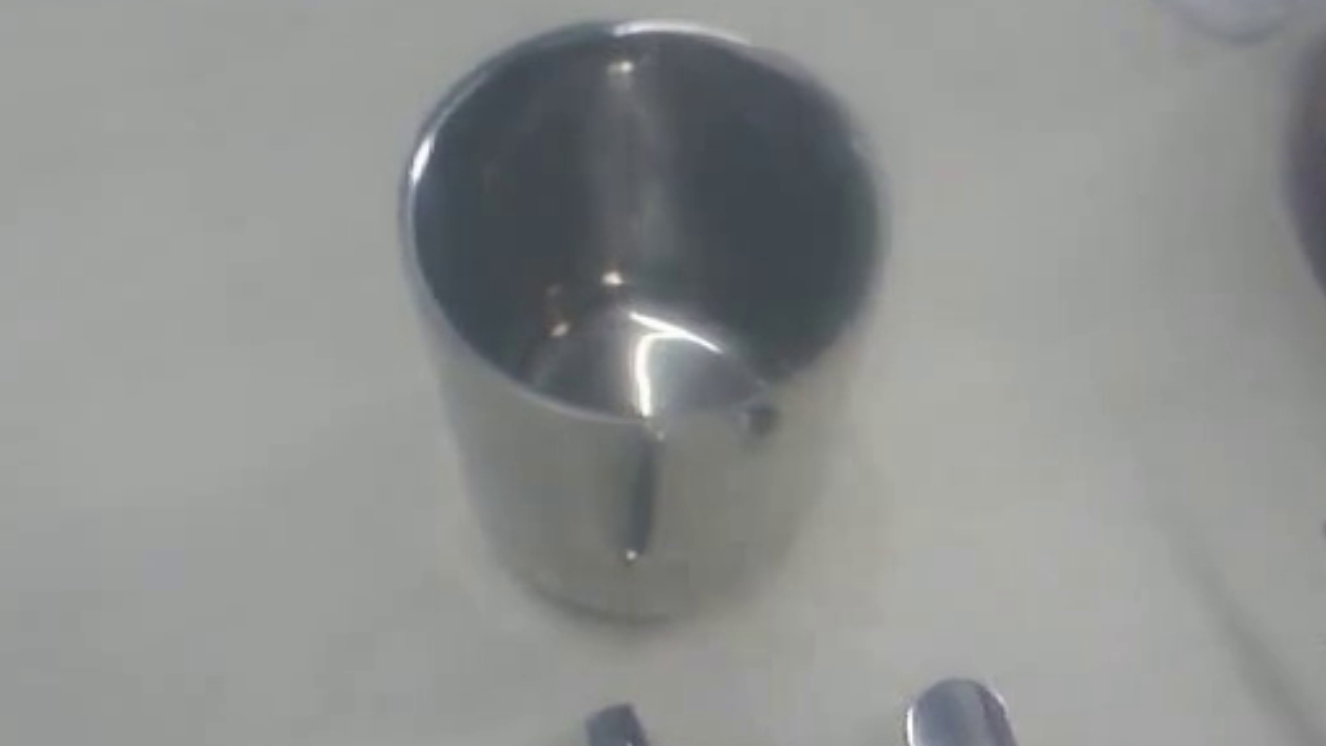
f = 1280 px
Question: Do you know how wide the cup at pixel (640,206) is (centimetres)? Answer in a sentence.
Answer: To grasp the cup at pixel (640,206), the gripper must open about 6.2 centimetres.

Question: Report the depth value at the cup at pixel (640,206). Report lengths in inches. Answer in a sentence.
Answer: The cup at pixel (640,206) appears at a camera distance of 8.3 inches.

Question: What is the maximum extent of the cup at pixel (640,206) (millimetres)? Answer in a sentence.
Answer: The estimated length of the cup at pixel (640,206) is 97 millimetres.

